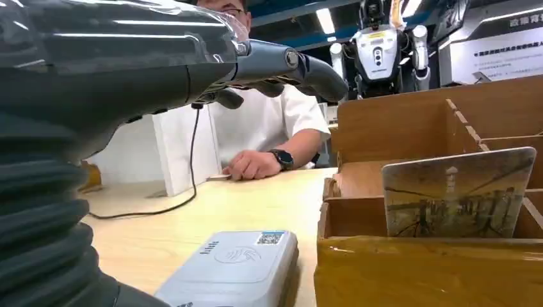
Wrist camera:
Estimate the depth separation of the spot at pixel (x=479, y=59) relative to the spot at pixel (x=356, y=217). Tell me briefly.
5480 millimetres.
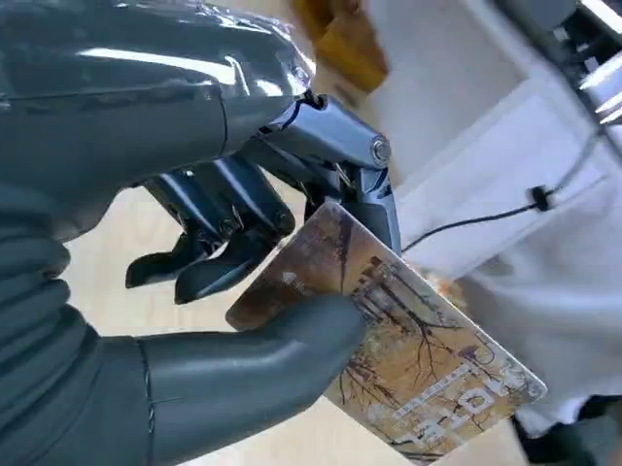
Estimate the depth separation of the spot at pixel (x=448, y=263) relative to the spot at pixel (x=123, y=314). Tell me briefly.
261 millimetres.
